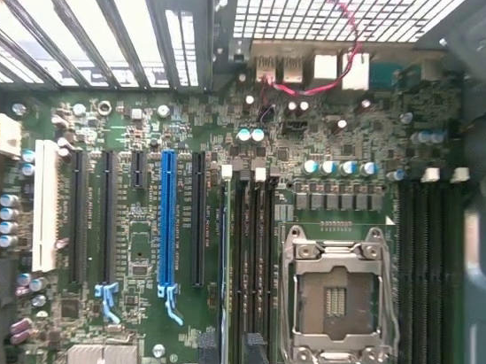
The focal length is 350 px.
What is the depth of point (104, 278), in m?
0.232
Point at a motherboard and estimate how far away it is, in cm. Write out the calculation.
Pixel: (176, 219)
Edges: (5, 250), (458, 231)
Span in pixels = sqrt((458 - 5)^2 + (250 - 231)^2) = 453 px
Physical span: about 31.9 cm
Depth = focal length * physical span / span in pixels = 350 * 31.9 / 453 = 24.6 cm
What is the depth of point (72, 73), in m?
0.220
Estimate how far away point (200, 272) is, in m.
0.237
